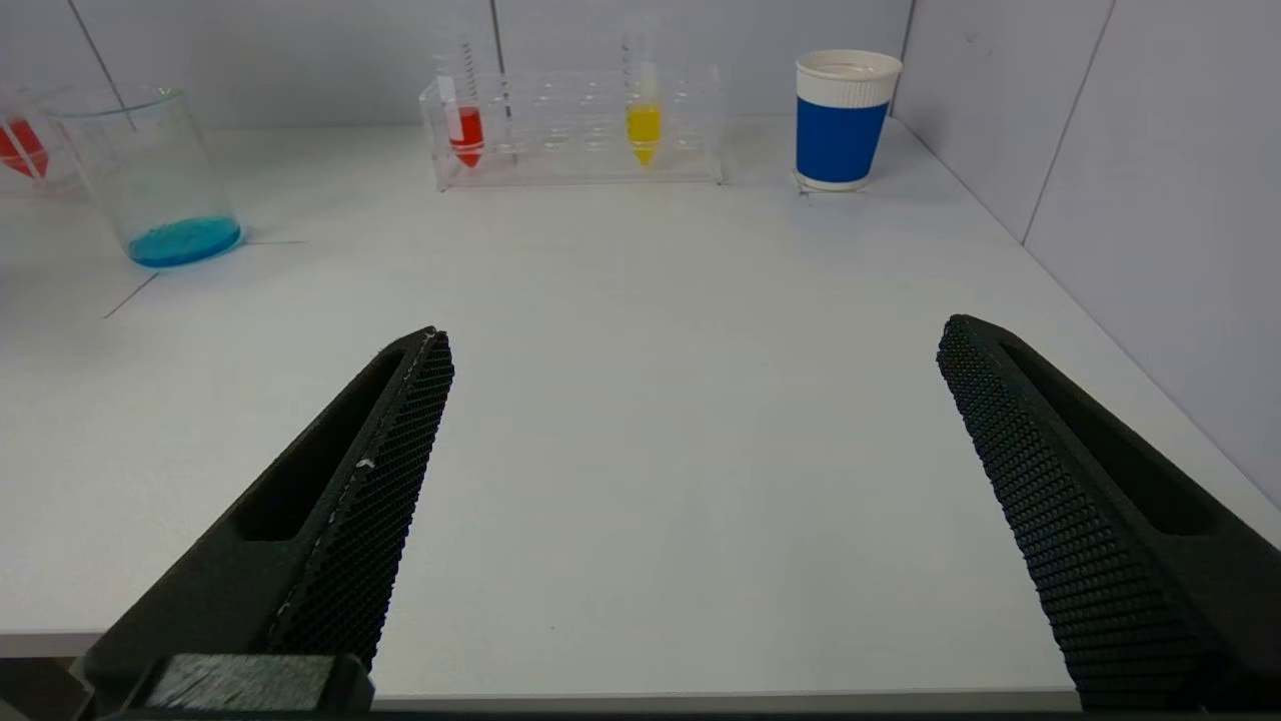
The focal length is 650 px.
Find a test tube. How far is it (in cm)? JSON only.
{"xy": [647, 91], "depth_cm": 53.6}
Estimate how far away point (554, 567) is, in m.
0.254
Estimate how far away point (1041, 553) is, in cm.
9.2
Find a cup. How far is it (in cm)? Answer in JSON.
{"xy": [847, 78], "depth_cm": 45.9}
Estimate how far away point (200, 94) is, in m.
0.665
